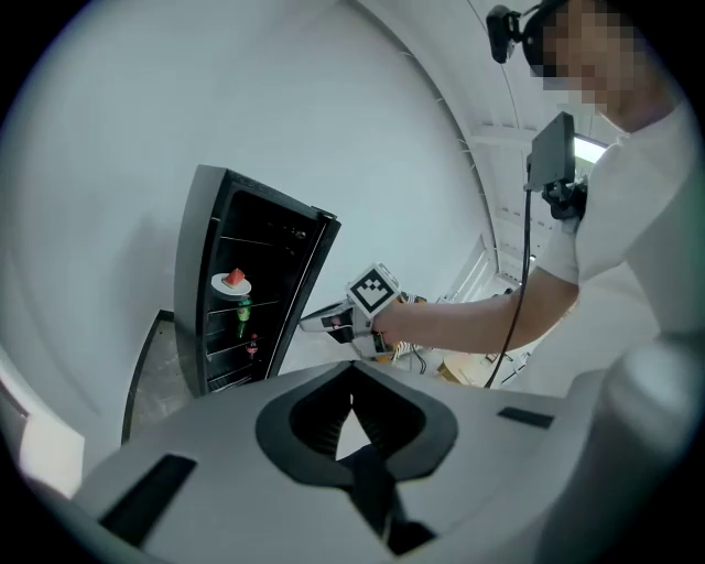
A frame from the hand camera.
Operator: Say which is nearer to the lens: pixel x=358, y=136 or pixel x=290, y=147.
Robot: pixel x=290, y=147
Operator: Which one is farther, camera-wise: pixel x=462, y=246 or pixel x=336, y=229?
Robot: pixel x=462, y=246
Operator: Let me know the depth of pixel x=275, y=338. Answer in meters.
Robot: 0.718 m
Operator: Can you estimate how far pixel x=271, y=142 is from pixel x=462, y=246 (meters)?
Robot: 3.016 m
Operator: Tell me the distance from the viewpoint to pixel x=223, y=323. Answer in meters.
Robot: 0.678 m
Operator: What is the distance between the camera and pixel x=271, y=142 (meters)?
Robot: 0.764 m
